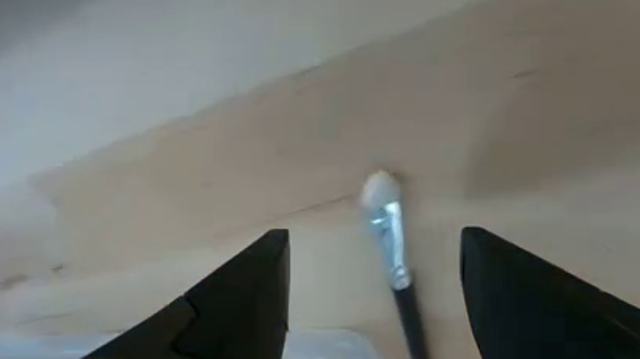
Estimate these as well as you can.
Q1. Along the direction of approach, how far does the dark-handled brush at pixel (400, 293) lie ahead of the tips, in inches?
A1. Approx. 1.1 inches.

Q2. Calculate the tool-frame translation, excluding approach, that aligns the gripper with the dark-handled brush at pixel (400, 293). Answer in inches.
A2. 0.3 inches right, 1.2 inches down.

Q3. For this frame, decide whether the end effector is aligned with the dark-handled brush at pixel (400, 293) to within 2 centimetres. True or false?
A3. false

